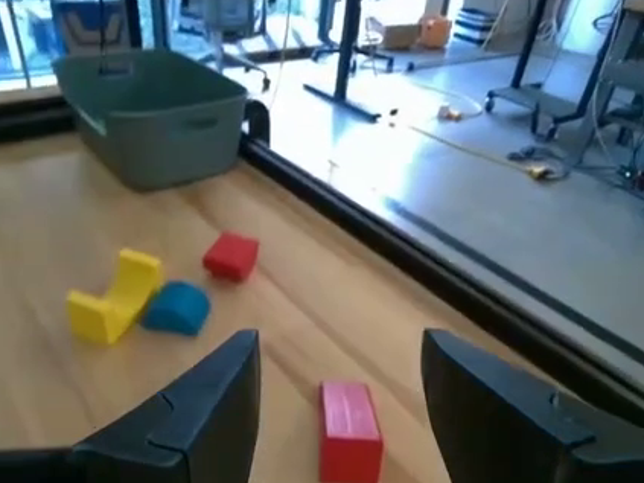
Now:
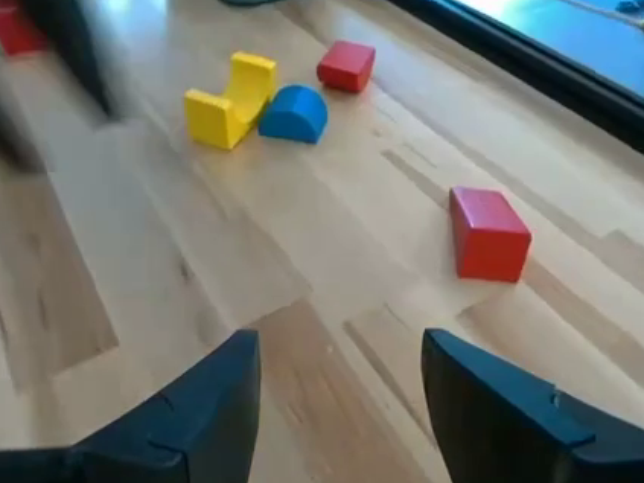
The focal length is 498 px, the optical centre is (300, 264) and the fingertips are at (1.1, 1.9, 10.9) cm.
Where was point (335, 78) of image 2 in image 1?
[220, 270]
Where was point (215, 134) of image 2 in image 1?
[95, 332]
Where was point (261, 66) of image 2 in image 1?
[146, 264]
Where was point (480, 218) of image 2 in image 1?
[342, 419]
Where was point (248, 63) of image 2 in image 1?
[134, 262]
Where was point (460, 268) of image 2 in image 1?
[322, 474]
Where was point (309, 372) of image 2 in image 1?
out of view
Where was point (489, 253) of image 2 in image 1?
[346, 460]
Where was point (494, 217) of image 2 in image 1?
[355, 415]
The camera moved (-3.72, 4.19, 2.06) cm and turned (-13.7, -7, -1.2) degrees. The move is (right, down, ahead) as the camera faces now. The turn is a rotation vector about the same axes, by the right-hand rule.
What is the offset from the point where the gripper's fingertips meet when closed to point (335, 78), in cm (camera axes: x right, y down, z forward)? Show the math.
Same point in image 1: (220, 270)
Lens distortion: small
Corrected for the turn = (220, 270) rotated by (13.7, 7, 1.2) degrees = (282, 148)
Disparity in y = 148 - 78 = 70 px
Pixels from centre = 148 - 264 = -116 px
Depth = (focal length * move down - pixels from centre * move ahead) / disparity = (498 * 4.19 - (-116) * 2.06) / 70 = (2086.62 - (-238.96)) / 70 = 2325.58 / 70 = 33.2 cm
Right of the camera = (x - centre x) * depth / focal length = (335 - 300) * 33.2 / 498 = 2.3 cm
Down from the camera = (y - centre y) * depth / focal length = (78 - 264) * 33.2 / 498 = -12.4 cm
Offset = (right, down, depth) - fingertips = (2.3, -12.4, 33.2) - (1.1, 1.9, 10.9) = (1.2, -14.3, 22.3) cm
Between the fingers? no
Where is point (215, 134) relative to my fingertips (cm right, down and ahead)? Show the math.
Same point in image 1: (95, 332)
Lens distortion: small
Corrected for the turn = (95, 332) rotated by (13.7, 7, 1.2) degrees = (164, 208)
Disparity in y = 208 - 134 = 74 px
Pixels from centre = 208 - 264 = -56 px
Depth = (focal length * move down - pixels from centre * move ahead) / disparity = (498 * 4.19 - (-56) * 2.06) / 74 = (2086.62 - (-115.36)) / 74 = 2201.98 / 74 = 29.8 cm
Right of the camera = (x - centre x) * depth / focal length = (215 - 300) * 29.8 / 498 = -5.1 cm
Down from the camera = (y - centre y) * depth / focal length = (134 - 264) * 29.8 / 498 = -7.8 cm
Offset = (right, down, depth) - fingertips = (-5.1, -7.8, 29.8) - (1.1, 1.9, 10.9) = (-6.2, -9.7, 18.9) cm
Between the fingers? no
